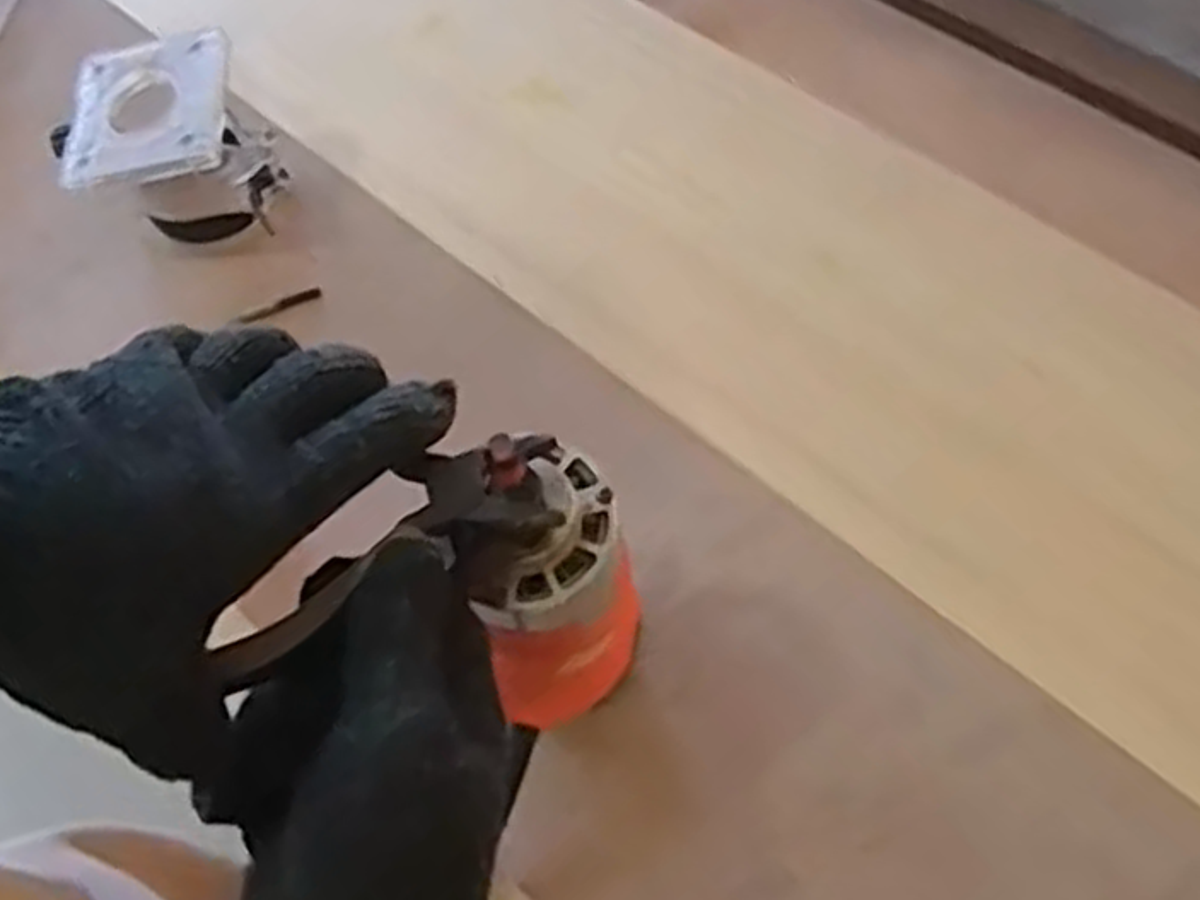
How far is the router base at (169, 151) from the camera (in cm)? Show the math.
Endpoints: (49, 137), (274, 137)
Real span ≈ 12.6 cm
Apparent span = 274 − 49 = 225 px
Focal length ≈ 1170 px
Depth = focal length × real span ÷ apparent span = 1170 × 12.6 ÷ 225 = 65.5 cm
